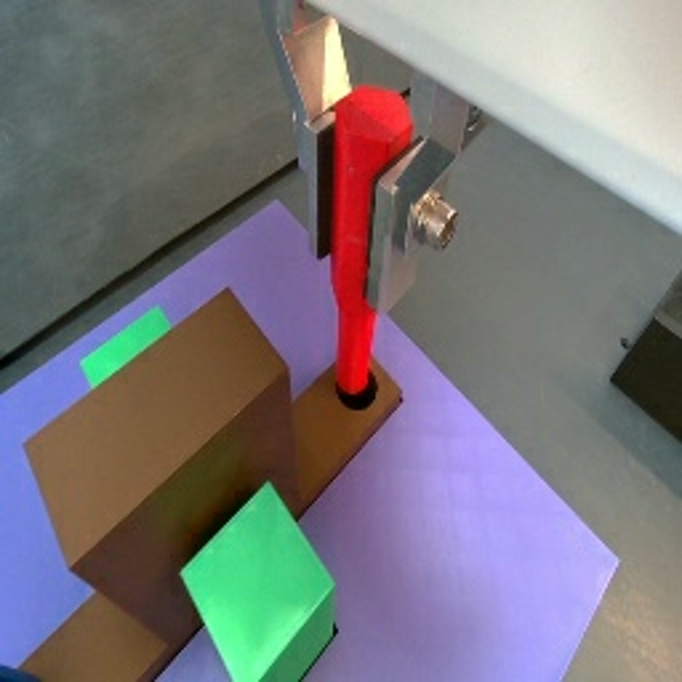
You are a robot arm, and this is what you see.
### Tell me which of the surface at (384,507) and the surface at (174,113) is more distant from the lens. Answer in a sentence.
The surface at (174,113) is the farther one.

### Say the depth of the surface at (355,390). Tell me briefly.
Estimated at 184 millimetres.

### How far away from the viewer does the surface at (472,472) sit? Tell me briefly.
185 millimetres.

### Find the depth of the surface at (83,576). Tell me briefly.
93 millimetres or so.

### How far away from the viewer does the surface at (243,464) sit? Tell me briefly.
Roughly 121 millimetres.

